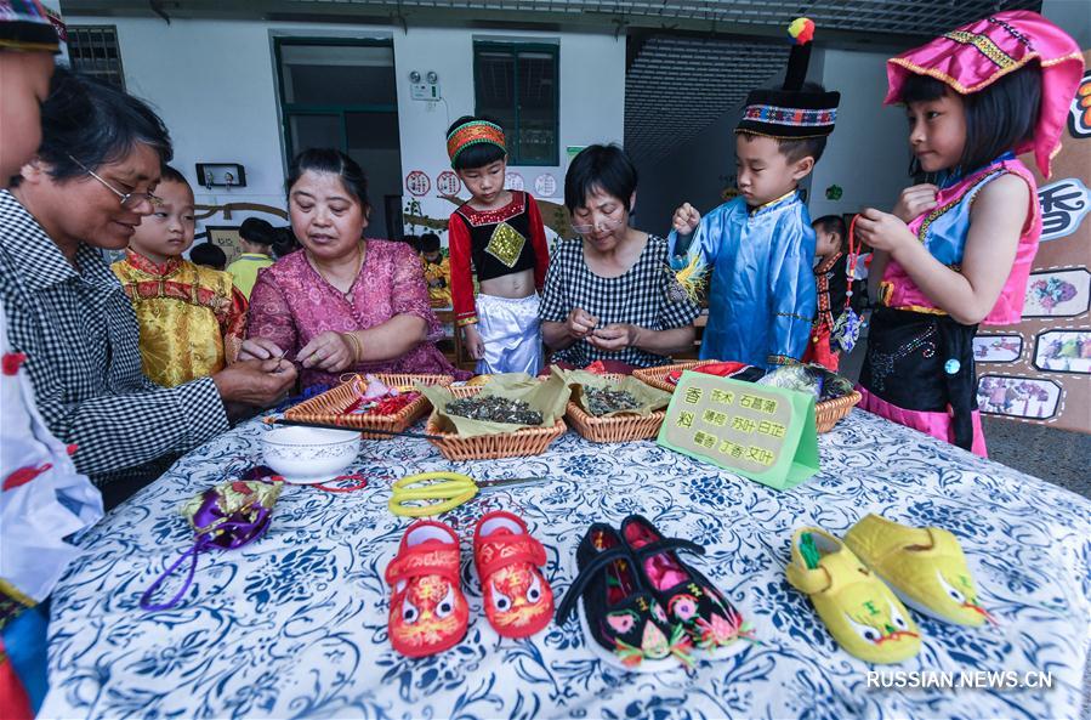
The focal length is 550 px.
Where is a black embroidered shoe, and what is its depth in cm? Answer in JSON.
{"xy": [621, 608], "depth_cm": 44.7}
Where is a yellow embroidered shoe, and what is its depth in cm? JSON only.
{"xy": [920, 567], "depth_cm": 46.2}
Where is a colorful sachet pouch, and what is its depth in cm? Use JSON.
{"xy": [220, 526], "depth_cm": 53.5}
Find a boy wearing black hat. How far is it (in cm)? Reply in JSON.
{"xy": [762, 225], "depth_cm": 103.6}
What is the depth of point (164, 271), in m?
1.141
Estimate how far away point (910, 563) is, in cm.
46.7
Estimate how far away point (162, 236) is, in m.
1.095
